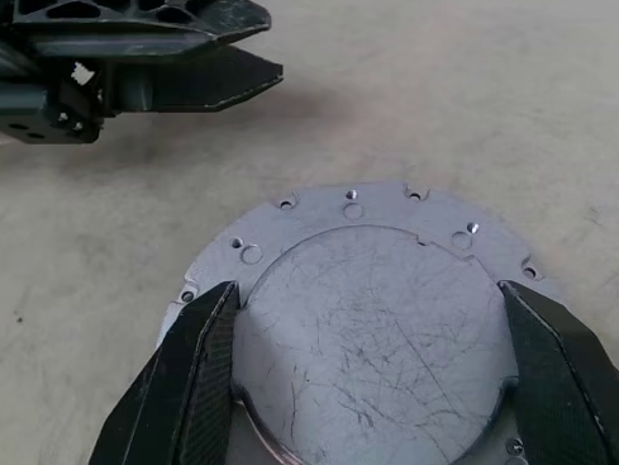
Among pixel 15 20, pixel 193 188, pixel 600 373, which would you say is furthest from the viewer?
pixel 193 188

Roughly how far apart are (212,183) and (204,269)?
0.214 ft

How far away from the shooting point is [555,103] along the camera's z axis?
0.170 metres

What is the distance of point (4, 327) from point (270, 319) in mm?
102

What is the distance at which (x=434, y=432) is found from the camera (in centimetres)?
9.0

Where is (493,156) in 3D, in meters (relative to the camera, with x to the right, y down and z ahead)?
(0.059, -0.025, 0.161)

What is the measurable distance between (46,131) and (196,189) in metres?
0.050

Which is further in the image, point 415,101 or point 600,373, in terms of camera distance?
point 415,101

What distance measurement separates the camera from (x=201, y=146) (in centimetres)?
19.0

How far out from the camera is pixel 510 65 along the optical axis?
0.187 metres

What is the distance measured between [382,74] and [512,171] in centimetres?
7.0

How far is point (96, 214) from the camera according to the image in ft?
0.587

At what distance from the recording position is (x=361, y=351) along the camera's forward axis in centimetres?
9.9

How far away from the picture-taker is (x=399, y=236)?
11.5 cm

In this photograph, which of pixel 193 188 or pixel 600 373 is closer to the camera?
pixel 600 373

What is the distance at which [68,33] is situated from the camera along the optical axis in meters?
0.131

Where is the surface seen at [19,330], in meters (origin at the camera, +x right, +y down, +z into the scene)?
(-0.090, 0.030, 0.155)
